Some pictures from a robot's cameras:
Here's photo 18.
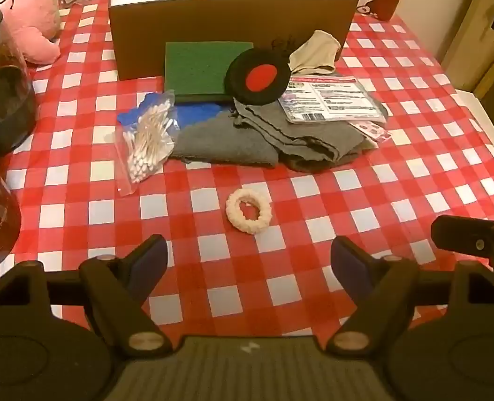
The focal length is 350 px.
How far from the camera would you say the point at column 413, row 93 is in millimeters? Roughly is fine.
Around 495 mm.

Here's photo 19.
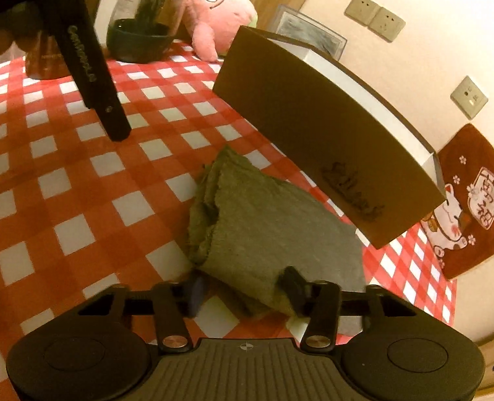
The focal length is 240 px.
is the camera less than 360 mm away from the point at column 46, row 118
Yes.

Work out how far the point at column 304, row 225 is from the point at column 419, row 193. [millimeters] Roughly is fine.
Around 145 mm.

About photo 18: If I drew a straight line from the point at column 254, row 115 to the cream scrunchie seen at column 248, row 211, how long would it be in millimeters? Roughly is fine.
Around 109 mm.

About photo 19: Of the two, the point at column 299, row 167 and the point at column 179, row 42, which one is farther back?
The point at column 179, row 42.

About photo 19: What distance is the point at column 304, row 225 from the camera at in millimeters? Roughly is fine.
Around 209 mm.

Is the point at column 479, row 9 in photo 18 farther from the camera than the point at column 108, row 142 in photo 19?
Yes.

